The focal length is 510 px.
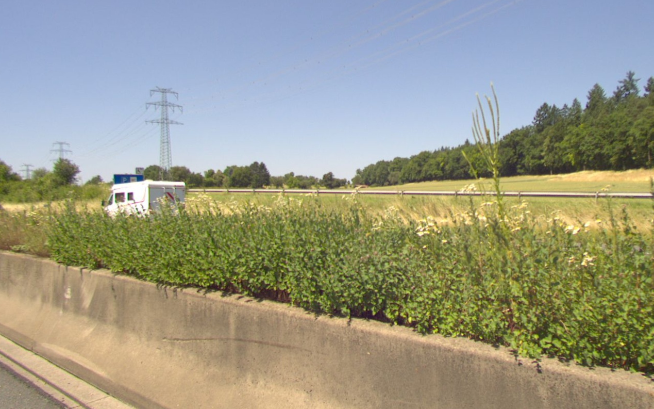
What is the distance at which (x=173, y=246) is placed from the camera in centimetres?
425

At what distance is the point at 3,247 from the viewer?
23.6 ft

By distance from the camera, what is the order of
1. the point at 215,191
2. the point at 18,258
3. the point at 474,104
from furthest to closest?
the point at 215,191 > the point at 18,258 > the point at 474,104

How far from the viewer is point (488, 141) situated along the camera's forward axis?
301cm

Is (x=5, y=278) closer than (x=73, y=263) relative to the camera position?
No

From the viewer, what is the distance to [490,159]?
298cm

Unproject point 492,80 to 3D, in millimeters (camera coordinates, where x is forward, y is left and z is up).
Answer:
(2944, -978, 711)

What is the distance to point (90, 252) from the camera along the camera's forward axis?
456 cm

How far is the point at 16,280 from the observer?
6344 mm

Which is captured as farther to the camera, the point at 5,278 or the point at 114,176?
the point at 114,176

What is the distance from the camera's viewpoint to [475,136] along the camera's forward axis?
3045mm

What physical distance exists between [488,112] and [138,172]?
172ft

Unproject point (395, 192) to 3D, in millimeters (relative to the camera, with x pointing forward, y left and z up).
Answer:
(33078, -4531, 751)

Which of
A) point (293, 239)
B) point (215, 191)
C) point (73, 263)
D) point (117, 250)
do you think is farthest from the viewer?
point (215, 191)

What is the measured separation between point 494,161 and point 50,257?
16.6 feet

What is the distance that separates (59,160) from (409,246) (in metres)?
76.8

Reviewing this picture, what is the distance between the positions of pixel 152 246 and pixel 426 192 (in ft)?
92.8

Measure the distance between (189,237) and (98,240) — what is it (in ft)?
4.46

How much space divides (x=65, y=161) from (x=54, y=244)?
73.5 meters

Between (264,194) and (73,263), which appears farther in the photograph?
(264,194)

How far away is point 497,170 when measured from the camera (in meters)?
2.97

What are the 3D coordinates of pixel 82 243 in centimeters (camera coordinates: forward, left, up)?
(545, 246, -38)

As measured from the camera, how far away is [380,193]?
34095 mm
